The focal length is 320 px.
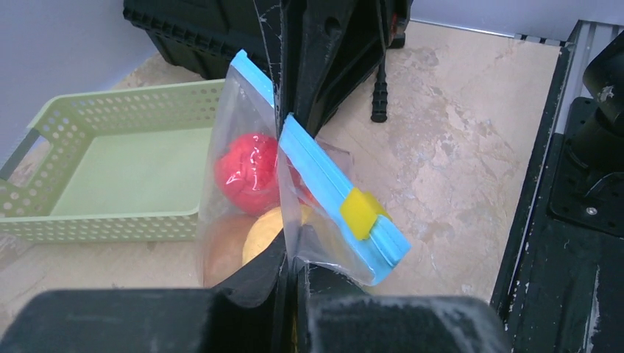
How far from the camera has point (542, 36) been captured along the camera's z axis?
561 mm

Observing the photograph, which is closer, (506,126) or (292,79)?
(292,79)

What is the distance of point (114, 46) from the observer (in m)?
0.60

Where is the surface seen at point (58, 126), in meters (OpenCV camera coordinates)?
(-0.380, -0.077, 0.463)

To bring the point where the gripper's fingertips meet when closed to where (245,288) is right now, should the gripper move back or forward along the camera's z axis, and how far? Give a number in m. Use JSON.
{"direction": "back", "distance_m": 0.073}

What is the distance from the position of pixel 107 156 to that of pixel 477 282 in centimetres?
54.1

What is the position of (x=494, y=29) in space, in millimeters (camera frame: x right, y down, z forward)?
(335, -279, 591)

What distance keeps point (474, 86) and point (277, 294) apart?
504 mm

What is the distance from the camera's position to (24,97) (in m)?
0.52

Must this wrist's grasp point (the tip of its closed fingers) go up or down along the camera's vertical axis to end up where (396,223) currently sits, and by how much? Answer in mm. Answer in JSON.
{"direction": "down", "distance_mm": 29}

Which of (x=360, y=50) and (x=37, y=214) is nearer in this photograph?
(x=360, y=50)

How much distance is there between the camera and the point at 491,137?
1.385ft

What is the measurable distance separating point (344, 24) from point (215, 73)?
1.481ft

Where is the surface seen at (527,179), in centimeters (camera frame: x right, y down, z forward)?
(25.3, 0.2, 37.8)

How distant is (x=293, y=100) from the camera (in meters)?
0.16

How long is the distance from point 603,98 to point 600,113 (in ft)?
0.12

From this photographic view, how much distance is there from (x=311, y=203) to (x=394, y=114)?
38.1 cm

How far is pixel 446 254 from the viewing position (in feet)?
1.12

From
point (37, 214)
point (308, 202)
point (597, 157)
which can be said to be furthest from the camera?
point (37, 214)

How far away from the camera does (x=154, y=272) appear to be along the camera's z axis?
0.37m

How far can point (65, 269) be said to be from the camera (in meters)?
0.39

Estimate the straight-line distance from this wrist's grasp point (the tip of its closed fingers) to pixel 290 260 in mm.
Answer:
50

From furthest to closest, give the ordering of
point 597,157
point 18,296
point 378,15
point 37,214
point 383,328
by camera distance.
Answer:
point 37,214, point 18,296, point 597,157, point 378,15, point 383,328

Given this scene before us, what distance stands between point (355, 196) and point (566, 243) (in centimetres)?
34.0

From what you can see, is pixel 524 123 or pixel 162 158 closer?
pixel 524 123

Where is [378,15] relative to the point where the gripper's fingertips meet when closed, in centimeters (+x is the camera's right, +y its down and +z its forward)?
(3.7, -10.3, 0.4)

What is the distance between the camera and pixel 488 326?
0.03m
